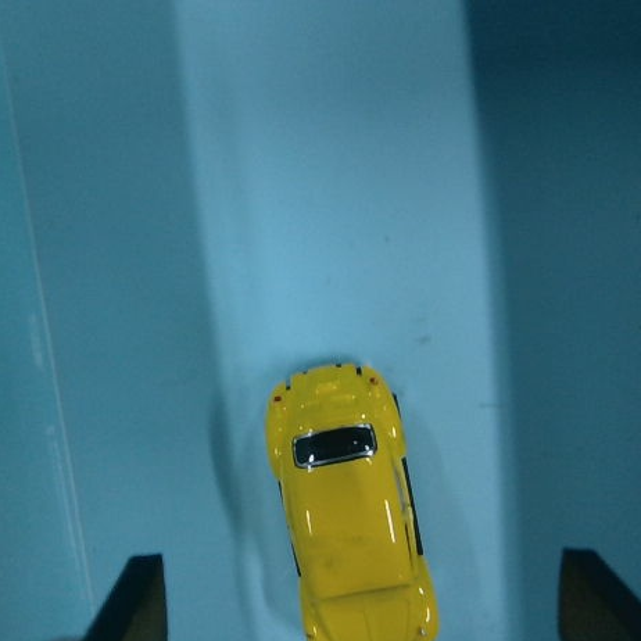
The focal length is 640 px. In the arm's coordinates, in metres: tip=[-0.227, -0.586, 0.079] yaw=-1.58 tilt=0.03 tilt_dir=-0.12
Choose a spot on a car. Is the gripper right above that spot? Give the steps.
Car: at (333, 430)
Going straight down, the gripper lands at: (349, 511)
Gap right in the image ≈ -0.004 m
Gap up in the image ≈ 0.025 m
Image right, in the arm's axes = (cos(yaw), sin(yaw)) = (cos(-1.58), sin(-1.58)) = (-0.009, -1.000)
Image up, in the arm's axes = (-sin(yaw), cos(yaw)) = (1.000, -0.009)
Move = gap right · image right + gap up · image up = -0.004 · (-0.009, -1.000) + 0.025 · (1.000, -0.009) = (0.025, 0.004) m
Target = tip + move = (-0.227, -0.586) + (0.025, 0.004) = (-0.202, -0.582) m
Distance to move = √(0.025² + 0.004²) = 0.025 m
Lined up (within 0.02 m)? 0.025 ≥ 0.02, so no
